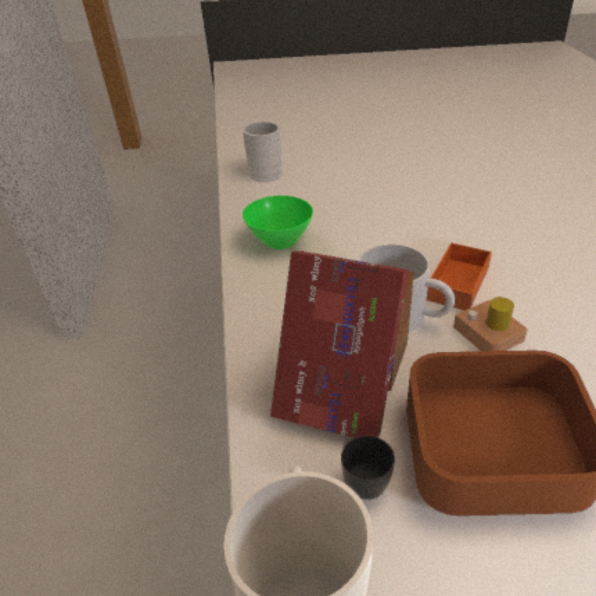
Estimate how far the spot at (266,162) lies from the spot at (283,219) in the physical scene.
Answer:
approximately 6.5 inches
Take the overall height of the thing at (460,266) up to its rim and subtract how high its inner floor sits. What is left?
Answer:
approximately 1.0 inches
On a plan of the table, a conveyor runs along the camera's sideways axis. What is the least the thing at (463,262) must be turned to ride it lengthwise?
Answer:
approximately 62 deg
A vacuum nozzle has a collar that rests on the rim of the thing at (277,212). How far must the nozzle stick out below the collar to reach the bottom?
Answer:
approximately 1.8 inches
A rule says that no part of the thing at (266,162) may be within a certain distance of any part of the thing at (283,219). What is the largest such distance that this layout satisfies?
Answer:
approximately 5.7 inches
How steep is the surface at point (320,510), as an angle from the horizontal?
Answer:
approximately 87 deg
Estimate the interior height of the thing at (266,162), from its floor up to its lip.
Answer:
approximately 3.0 inches
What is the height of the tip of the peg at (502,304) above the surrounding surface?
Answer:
approximately 1.2 inches
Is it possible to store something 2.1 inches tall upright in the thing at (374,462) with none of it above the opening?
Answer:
no
